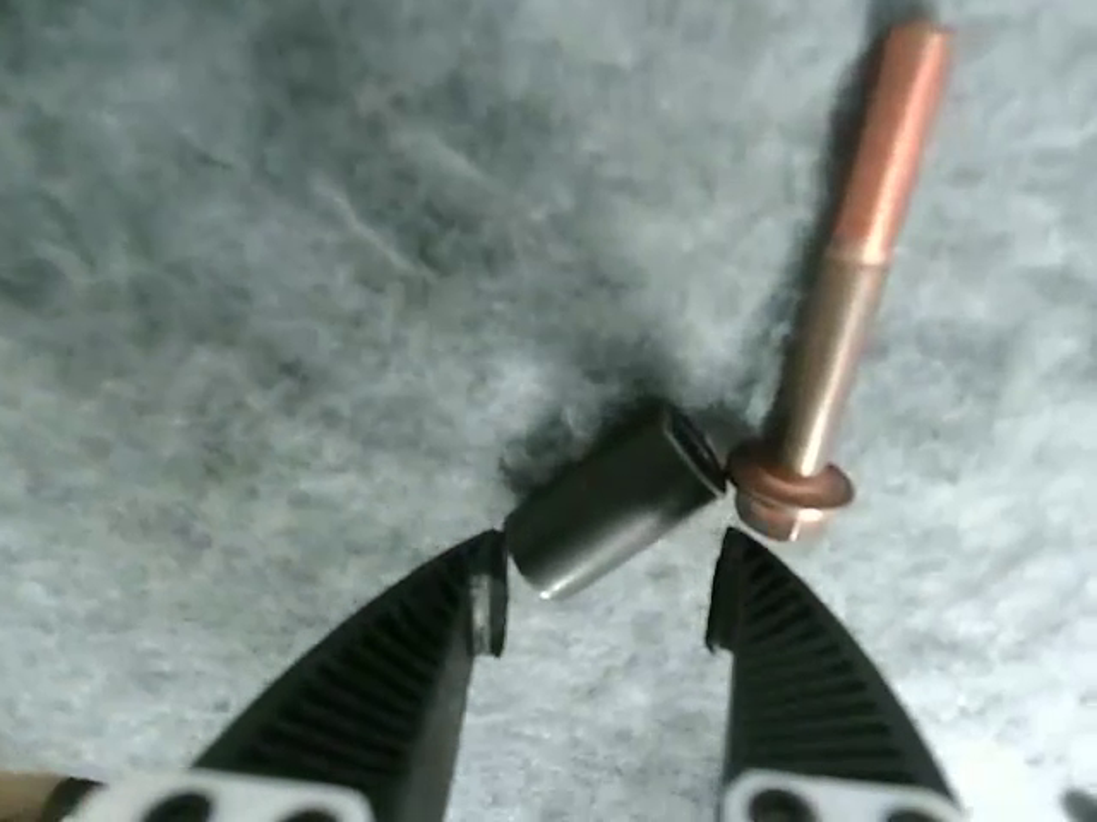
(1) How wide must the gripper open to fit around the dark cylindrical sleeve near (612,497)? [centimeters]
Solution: Approximately 1.7 cm.
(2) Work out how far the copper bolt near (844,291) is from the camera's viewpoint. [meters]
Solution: The camera is 0.110 m from the copper bolt near (844,291).
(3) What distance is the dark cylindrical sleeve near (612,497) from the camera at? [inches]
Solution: It's about 4.9 in away.
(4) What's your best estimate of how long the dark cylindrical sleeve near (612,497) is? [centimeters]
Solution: Roughly 3.8 cm.
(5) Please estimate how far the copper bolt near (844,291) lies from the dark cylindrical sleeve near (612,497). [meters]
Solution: ~0.046 m
